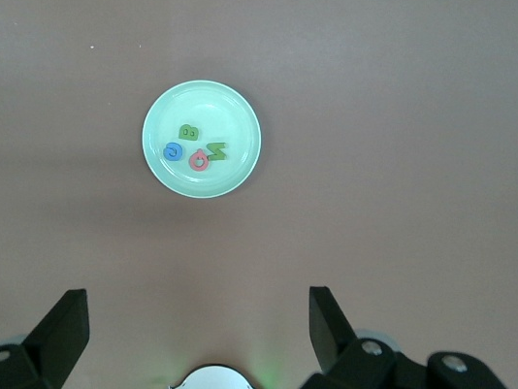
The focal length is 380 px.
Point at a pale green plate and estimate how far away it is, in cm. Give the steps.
Pixel: (200, 136)
Endpoints: (143, 139), (260, 139)
Span in pixels = 260 - 143 = 117 px
True span ≈ 19.8 cm
Depth = focal length × true span / span in pixels = 380 × 19.8 / 117 = 64.3 cm
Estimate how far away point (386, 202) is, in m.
0.661
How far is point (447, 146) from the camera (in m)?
0.642
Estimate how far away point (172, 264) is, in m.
0.691
